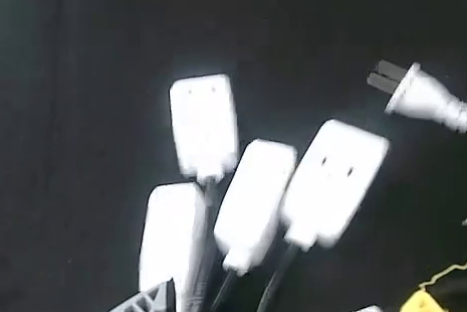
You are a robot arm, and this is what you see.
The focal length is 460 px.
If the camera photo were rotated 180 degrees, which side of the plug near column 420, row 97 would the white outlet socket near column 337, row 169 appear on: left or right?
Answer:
right
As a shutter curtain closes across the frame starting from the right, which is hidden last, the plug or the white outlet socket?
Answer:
the white outlet socket
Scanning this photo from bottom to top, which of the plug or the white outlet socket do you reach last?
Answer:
the plug
